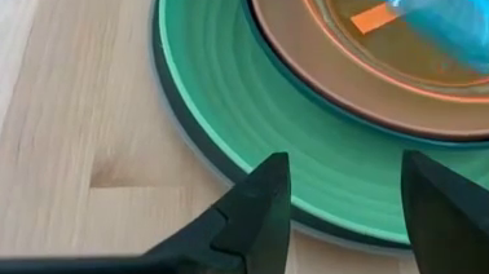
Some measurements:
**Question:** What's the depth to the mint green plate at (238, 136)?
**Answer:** 18.6 cm

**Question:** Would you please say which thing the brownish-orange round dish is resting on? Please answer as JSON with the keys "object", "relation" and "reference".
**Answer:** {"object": "brownish-orange round dish", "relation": "on", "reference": "green plate"}

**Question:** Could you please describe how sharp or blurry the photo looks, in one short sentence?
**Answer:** The photo looks somewhat soft and blurry, especially around the blue item at the top right.

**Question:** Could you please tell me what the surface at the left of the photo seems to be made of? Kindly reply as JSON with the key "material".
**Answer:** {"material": "wood"}

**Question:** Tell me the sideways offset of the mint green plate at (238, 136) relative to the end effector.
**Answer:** left by 3.9 cm

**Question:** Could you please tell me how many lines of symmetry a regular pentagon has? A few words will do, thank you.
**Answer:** Five lines of symmetry

